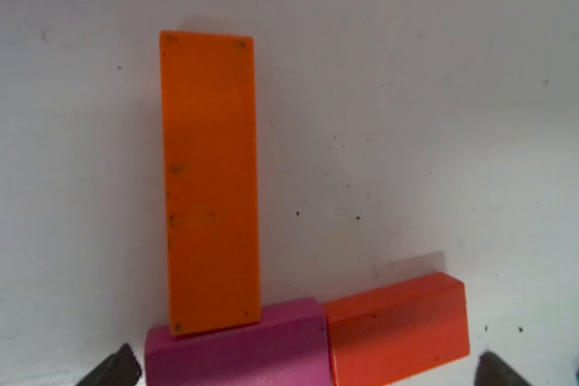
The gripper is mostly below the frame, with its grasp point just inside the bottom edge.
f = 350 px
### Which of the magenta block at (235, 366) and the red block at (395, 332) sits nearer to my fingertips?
The closer one is the magenta block.

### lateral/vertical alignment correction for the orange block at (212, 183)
Move the gripper 1.1 inches to the left and 1.4 inches up.

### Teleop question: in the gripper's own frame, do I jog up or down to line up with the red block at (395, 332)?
To aim directly at the red block at (395, 332), the end effector must shift, in its own frame, down.

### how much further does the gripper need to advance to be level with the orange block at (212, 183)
1.4 inches along the approach axis.

